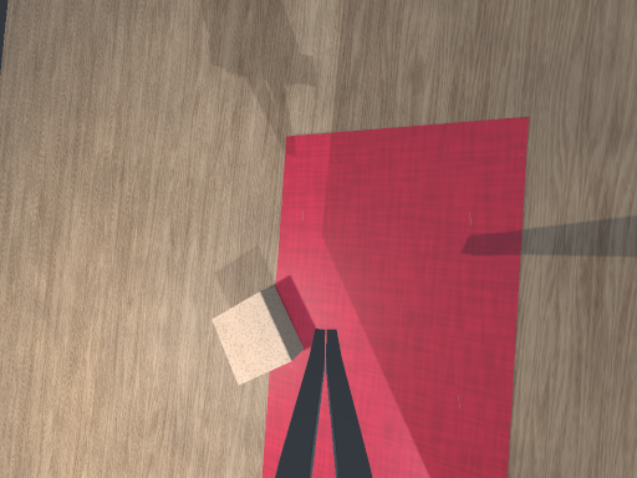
### distance from the box at (x=258, y=335) to pixel (x=497, y=193)?
A: 0.147 meters
B: 0.262 meters
C: 0.830 meters
D: 0.466 meters
B

### distance from pixel (x=26, y=238) to pixel (x=463, y=23)?
A: 1.092 meters
B: 0.737 meters
B

### distance from pixel (x=365, y=127) to pixel (x=285, y=400)?
A: 0.194 meters
B: 0.309 meters
B

### distance from pixel (x=18, y=70) to pixel (x=468, y=324)?
A: 0.872 meters
B: 0.511 meters
C: 0.299 meters
D: 1.488 meters
A

### How far back from the lens is the box at (x=258, y=335)?
A: 0.670 meters
B: 0.257 meters
C: 0.414 meters
B

### How far is pixel (x=285, y=400) from me, looking through this camera?
A: 0.159 meters
B: 0.491 meters
C: 0.279 meters
C

### pixel (x=26, y=238) or pixel (x=468, y=324) nearer to camera
A: pixel (x=468, y=324)
B: pixel (x=26, y=238)
A

